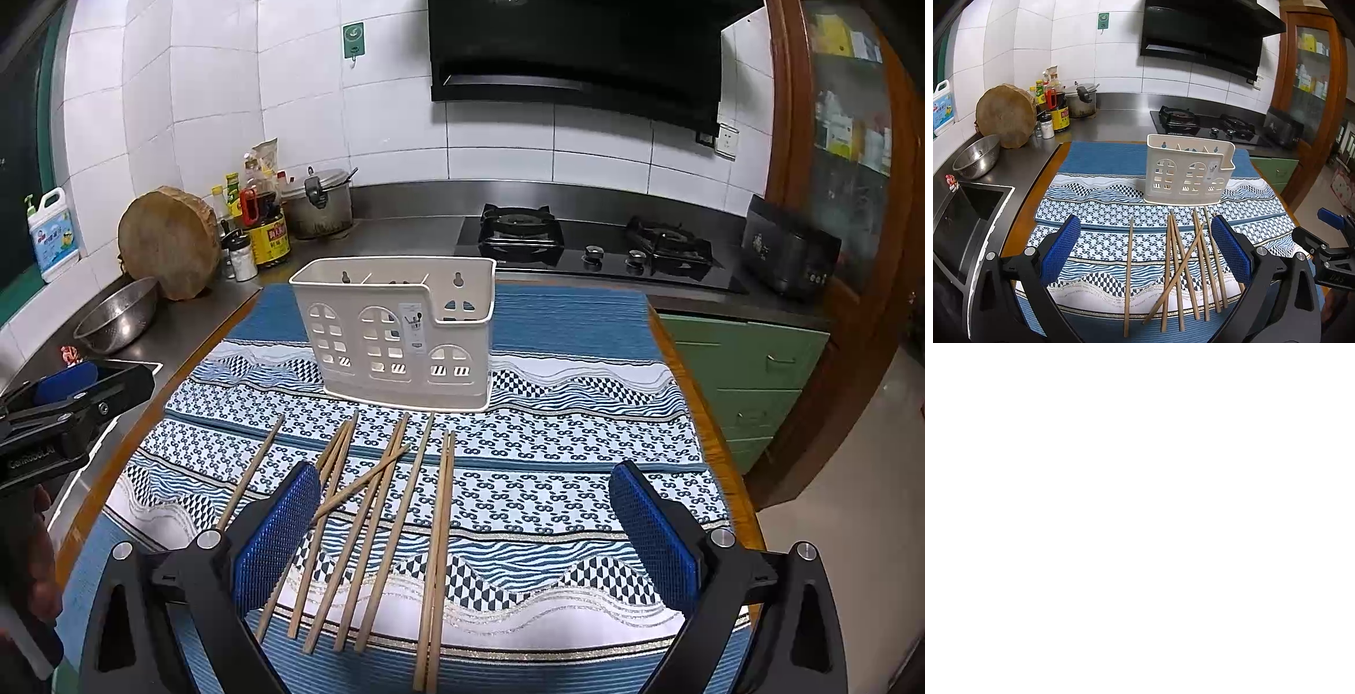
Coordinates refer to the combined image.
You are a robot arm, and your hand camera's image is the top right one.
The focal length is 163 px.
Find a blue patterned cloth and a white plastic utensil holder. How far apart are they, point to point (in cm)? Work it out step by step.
Blue patterned cloth: pixel (1097, 219), depth ≈ 31.4 cm
White plastic utensil holder: pixel (1188, 172), depth ≈ 30.8 cm
Difference across the image ≈ 20.6 cm
Depth difference = 31.4 - 30.8 = 0.6 cm
Straight-line distance = √(difference across the image² + depth difference²) = √(20.6² + 0.6²) = 20.6 cm
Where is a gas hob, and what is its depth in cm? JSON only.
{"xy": [1207, 124], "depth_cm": 94.7}
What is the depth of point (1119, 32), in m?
0.744
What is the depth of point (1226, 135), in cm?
82.6
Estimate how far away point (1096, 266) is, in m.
0.237
